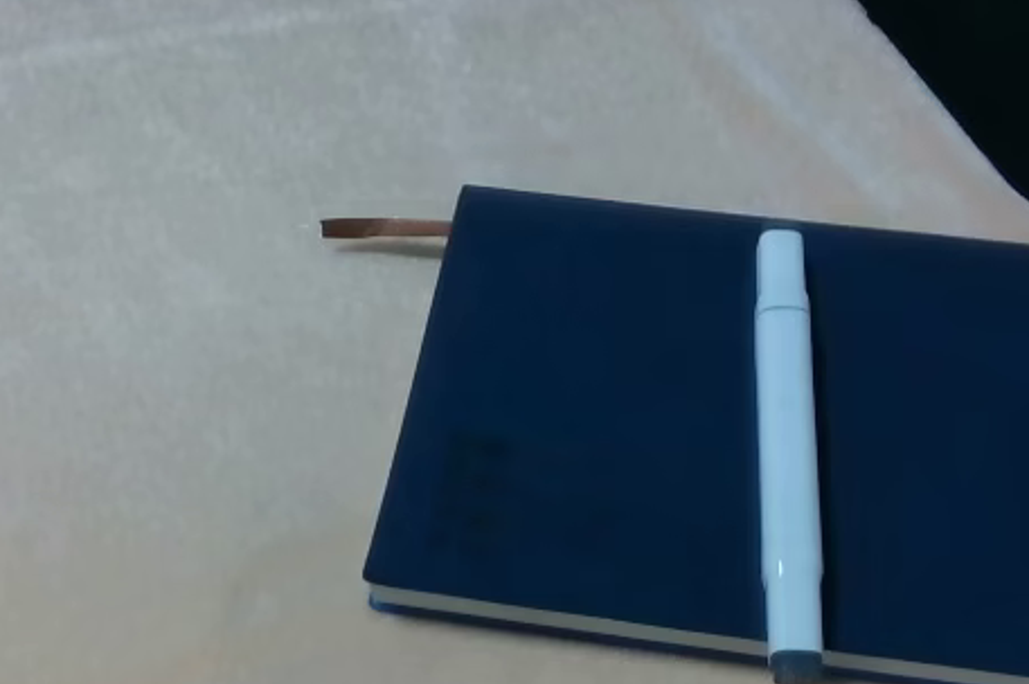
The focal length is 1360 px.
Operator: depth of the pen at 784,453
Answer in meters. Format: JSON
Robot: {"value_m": 0.375}
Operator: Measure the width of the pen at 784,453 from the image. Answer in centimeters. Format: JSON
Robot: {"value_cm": 1.6}
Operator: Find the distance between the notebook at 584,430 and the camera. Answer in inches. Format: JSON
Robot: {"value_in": 15.5}
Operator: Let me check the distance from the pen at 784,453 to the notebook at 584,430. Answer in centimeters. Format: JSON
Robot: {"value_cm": 5.7}
